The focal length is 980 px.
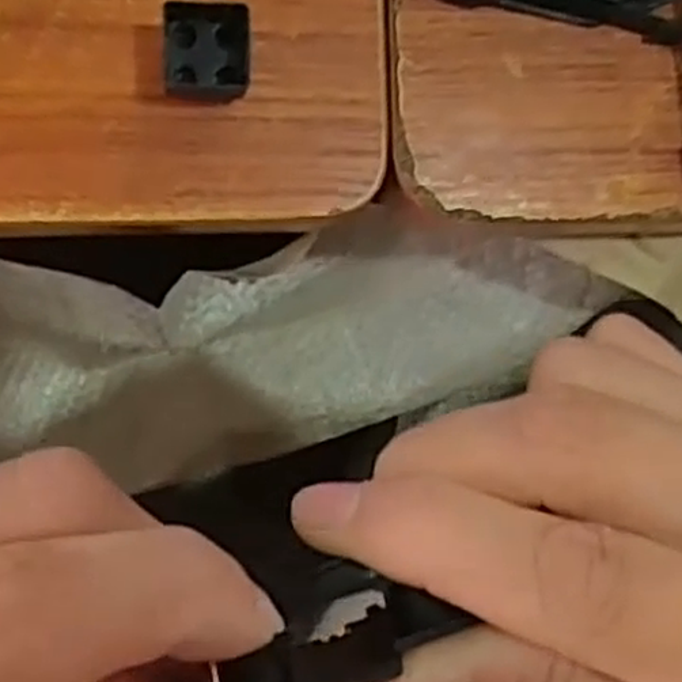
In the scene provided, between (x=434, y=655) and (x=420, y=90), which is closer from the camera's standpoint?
(x=434, y=655)

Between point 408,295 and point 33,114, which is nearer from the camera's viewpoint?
point 33,114

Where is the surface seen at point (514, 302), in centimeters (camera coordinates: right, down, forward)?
(6.0, -1.4, 34.2)

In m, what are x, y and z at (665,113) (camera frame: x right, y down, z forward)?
(0.086, -0.061, 0.259)

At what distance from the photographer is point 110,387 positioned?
357 mm

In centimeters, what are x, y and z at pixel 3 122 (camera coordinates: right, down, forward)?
(-8.0, -5.2, 23.1)

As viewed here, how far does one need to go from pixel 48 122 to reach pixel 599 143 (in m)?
0.140

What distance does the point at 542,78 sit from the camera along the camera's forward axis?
0.253 m

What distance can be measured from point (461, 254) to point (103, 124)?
14.5 centimetres

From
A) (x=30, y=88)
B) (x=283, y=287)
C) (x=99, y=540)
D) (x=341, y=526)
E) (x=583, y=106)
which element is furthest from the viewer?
(x=283, y=287)

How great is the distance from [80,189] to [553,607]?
0.510 feet

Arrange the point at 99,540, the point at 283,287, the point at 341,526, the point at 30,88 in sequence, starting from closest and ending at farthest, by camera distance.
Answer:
the point at 99,540 → the point at 341,526 → the point at 30,88 → the point at 283,287

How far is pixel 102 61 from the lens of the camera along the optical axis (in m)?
0.234

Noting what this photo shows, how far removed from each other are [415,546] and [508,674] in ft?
0.090

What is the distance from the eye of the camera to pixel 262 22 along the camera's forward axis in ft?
0.790

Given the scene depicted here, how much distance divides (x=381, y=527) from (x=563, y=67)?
161mm

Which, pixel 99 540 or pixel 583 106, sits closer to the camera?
pixel 99 540

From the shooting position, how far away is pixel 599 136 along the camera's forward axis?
25.7 centimetres

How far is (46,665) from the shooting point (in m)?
0.108

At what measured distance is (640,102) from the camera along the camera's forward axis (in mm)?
258

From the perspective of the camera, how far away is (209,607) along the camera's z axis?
0.394 ft

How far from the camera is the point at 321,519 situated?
14.2 cm
